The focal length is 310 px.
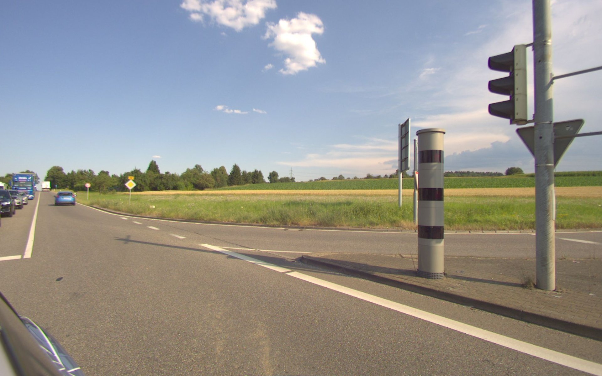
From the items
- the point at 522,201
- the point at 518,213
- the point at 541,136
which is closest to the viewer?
the point at 541,136

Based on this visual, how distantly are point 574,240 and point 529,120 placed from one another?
7530mm

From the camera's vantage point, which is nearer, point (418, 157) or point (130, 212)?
point (418, 157)

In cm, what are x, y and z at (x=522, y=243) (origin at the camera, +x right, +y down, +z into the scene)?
(668, 162, 922)

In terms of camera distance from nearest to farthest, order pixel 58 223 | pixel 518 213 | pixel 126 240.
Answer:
pixel 126 240 → pixel 518 213 → pixel 58 223

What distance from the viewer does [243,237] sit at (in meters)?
10.3

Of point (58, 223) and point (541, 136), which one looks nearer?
point (541, 136)

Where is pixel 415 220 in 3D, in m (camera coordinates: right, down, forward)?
(4.85, 1.33, 12.67)

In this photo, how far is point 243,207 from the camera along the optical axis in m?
19.0

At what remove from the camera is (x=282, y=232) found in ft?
38.4

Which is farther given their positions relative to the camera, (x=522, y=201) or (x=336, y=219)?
(x=522, y=201)

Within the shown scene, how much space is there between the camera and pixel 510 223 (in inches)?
483

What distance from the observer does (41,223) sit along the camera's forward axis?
49.3ft

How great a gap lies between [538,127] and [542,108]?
0.40m

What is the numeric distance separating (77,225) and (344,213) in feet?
39.7

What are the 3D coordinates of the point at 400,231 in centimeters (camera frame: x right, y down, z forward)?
(400, 166, 1196)

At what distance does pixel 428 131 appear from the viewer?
5.06 meters

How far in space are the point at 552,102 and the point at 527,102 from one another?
0.30m

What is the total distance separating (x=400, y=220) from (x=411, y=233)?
1.88m

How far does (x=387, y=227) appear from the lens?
12736 millimetres

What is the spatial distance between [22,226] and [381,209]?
53.7 feet

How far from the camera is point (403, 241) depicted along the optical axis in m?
9.50

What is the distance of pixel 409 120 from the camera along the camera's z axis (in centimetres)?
1545
